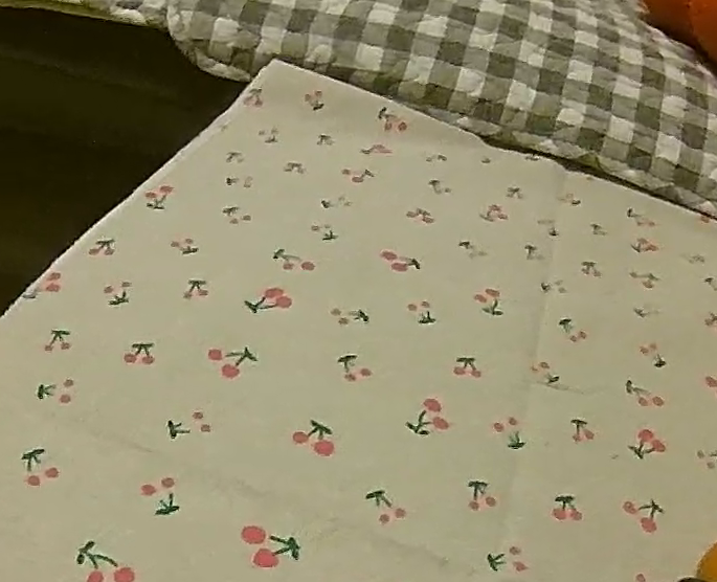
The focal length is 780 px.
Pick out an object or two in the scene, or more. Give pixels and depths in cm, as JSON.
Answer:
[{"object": "white cherry-printed tablecloth", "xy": [359, 349], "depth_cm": 28.8}]

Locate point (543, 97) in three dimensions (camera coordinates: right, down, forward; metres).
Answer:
(0.109, -0.119, 0.452)

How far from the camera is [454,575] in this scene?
21.6 cm

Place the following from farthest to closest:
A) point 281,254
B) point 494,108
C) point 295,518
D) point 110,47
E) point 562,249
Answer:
point 110,47
point 494,108
point 562,249
point 281,254
point 295,518

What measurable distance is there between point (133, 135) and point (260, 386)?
31.8 centimetres

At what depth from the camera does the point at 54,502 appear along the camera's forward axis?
0.690 ft

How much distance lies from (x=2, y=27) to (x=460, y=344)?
1.385 ft

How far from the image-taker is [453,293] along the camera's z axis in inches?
12.98

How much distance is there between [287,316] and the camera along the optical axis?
0.295 metres

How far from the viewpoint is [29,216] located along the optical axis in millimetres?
598

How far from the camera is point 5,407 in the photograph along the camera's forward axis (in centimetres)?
23.4

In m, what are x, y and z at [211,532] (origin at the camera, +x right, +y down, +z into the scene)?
(-0.042, 0.068, 0.213)

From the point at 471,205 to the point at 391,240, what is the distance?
6.5 cm

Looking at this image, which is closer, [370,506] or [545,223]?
[370,506]

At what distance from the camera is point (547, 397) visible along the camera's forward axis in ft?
0.953

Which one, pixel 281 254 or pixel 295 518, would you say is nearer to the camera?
pixel 295 518

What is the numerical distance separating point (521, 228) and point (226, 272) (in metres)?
0.159

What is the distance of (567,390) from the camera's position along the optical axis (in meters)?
0.296
